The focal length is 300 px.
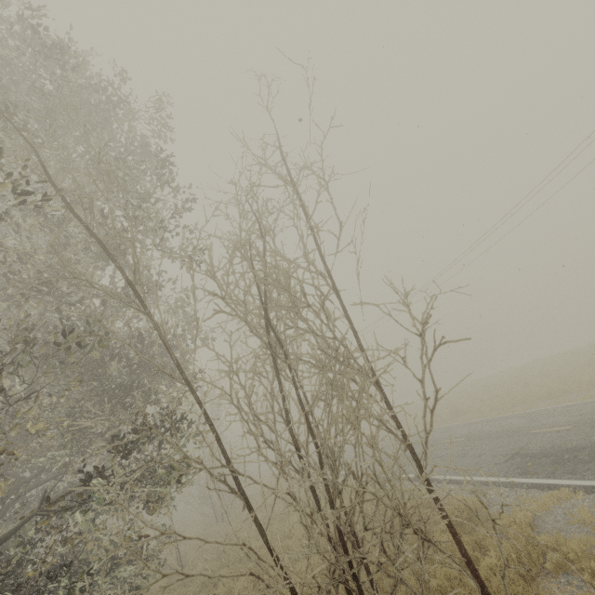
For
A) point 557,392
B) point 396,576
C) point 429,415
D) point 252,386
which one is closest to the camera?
point 396,576

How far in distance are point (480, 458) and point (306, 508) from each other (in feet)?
31.0

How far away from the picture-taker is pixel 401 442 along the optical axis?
549 centimetres

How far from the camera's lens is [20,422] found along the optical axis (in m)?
7.82

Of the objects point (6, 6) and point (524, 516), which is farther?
point (6, 6)

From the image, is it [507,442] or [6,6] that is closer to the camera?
[6,6]

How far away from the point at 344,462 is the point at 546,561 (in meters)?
4.35

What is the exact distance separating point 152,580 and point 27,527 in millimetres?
9864

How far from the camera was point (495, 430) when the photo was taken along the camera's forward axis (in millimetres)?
13641

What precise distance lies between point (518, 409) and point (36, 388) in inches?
851

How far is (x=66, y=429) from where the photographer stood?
8.34m

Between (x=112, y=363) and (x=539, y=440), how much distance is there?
46.2ft

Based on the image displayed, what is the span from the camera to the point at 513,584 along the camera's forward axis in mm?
4676

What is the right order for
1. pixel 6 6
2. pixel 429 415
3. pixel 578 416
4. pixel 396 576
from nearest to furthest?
pixel 396 576 → pixel 6 6 → pixel 578 416 → pixel 429 415

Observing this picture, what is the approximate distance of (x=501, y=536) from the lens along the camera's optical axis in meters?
6.66

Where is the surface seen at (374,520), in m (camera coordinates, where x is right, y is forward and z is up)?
(1.11, 4.29, -3.21)

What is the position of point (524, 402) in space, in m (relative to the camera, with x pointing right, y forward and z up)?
(13.25, 17.34, -6.10)

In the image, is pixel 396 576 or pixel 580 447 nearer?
pixel 396 576

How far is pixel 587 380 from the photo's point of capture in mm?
15344

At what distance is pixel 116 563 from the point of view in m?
8.48

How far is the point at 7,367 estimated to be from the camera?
8.34 metres

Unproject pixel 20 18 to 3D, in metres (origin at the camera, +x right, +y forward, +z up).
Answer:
(-6.68, 7.18, 6.75)
